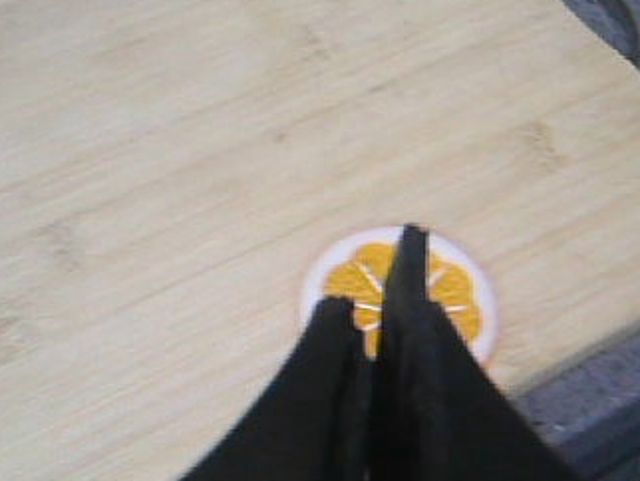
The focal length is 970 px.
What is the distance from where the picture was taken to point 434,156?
317 mm

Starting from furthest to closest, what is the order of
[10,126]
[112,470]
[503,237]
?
[10,126]
[503,237]
[112,470]

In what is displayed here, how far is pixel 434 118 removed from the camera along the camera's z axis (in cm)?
32.4

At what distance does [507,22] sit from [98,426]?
7.56 inches

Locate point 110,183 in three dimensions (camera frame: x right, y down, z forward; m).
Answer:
(-0.067, -0.018, 0.317)

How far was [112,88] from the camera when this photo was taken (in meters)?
0.335

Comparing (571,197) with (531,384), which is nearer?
(531,384)

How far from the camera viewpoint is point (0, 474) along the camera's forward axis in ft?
0.900

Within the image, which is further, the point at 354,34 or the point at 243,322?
the point at 354,34

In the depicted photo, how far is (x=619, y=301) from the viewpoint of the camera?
0.953ft

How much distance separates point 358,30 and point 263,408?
26.4cm

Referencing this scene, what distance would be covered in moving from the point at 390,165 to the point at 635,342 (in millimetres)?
94

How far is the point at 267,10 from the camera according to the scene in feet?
1.148

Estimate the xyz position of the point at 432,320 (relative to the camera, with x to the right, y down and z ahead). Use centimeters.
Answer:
(1.3, 0.9, 11.4)

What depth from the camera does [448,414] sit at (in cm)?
9.2

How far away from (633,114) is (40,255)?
0.645 ft

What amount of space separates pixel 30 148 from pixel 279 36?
92 mm

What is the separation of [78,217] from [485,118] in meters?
0.136

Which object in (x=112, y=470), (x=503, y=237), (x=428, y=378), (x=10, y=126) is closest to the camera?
(x=428, y=378)

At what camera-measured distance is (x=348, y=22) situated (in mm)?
345

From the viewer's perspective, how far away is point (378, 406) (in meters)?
0.121

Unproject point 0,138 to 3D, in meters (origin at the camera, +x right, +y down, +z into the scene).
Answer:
(-0.104, -0.034, 0.327)

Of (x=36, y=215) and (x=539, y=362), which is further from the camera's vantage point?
(x=36, y=215)
